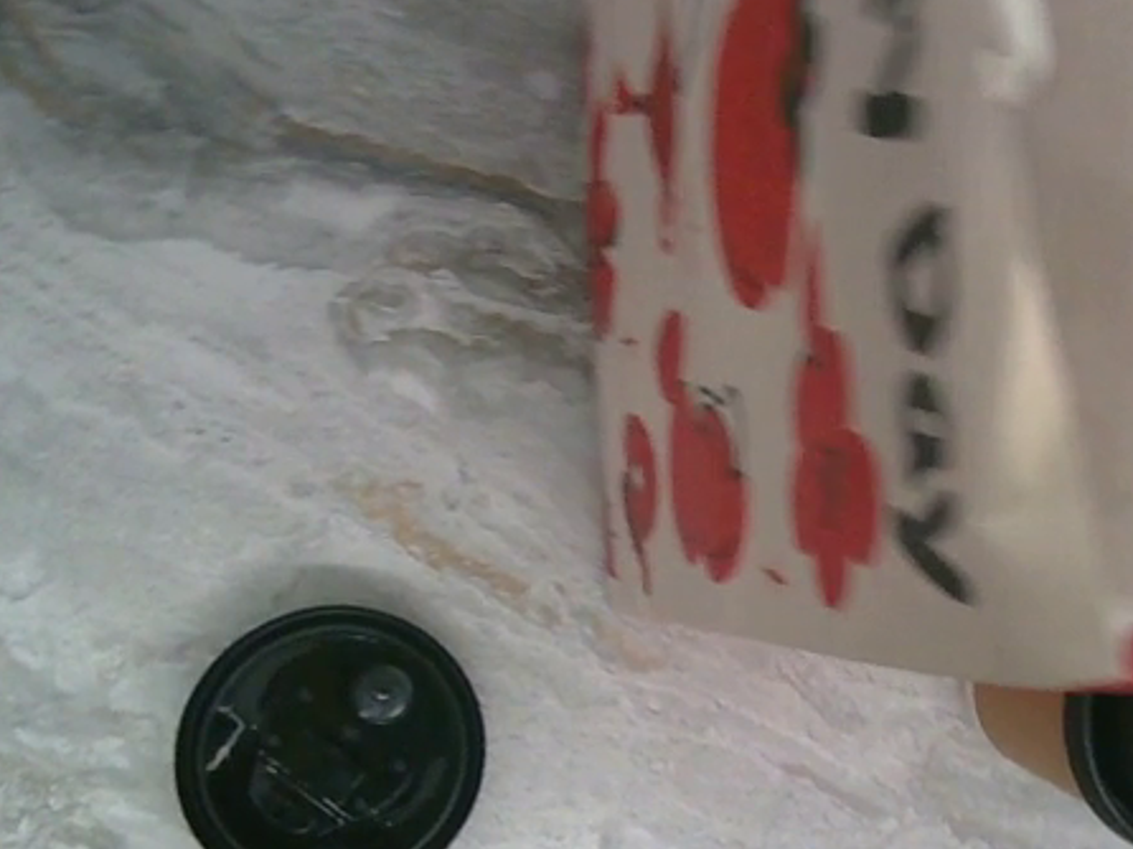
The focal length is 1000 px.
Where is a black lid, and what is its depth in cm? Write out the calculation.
Location: (331, 740)
Opposite edges: (176, 756), (483, 756)
Size in pixels = 483 - 176 = 307 px
True size ≈ 8.9 cm
Depth = focal length × true size / size in pixels = 1000 × 8.9 / 307 = 29.0 cm
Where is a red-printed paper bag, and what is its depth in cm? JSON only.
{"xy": [1037, 275], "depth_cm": 9.4}
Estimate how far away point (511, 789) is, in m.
0.338
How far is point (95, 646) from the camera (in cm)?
30.7
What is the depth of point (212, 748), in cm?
29.7
